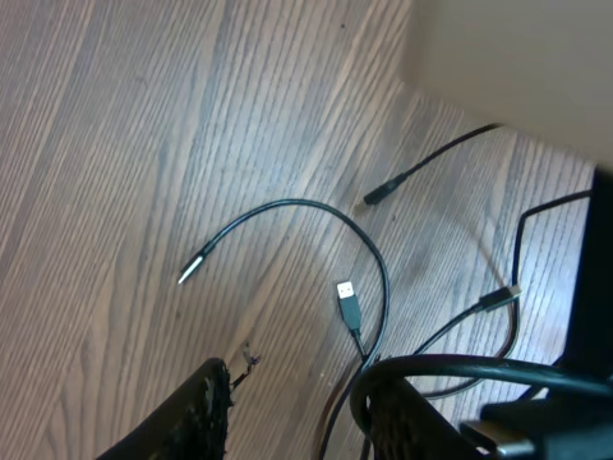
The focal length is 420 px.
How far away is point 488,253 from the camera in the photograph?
1.215 ft

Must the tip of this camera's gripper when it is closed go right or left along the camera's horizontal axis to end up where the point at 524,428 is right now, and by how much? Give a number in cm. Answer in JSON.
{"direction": "right", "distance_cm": 4.4}

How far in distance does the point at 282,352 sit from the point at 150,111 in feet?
0.778

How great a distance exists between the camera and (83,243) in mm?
353

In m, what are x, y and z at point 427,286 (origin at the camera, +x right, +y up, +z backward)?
(0.106, -0.050, -0.368)

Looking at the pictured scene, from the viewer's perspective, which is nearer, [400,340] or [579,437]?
[579,437]

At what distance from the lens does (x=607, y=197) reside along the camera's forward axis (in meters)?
0.074

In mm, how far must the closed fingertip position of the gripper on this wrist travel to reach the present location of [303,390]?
289

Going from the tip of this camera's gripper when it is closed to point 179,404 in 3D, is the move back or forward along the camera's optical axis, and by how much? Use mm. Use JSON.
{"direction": "back", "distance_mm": 26}

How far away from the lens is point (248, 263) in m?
0.360

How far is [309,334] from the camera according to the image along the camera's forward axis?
363mm

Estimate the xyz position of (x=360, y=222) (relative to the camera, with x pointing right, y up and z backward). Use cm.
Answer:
(4.7, 0.6, -36.4)

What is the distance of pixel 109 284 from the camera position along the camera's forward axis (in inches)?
13.95

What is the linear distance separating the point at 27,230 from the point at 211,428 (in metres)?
0.353

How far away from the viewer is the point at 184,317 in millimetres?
358

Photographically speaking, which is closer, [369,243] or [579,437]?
[579,437]

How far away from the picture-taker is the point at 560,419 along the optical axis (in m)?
0.079

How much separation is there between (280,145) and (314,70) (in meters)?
0.071

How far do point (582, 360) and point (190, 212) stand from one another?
318 millimetres

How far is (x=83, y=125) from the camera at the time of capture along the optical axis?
13.84 inches

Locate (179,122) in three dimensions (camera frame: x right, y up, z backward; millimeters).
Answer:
(-109, 93, -355)

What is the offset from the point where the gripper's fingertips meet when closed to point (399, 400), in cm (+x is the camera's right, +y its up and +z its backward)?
(1.8, 0.5, 2.4)

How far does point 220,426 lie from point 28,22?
0.405 metres

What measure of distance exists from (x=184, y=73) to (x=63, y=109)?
0.108 meters
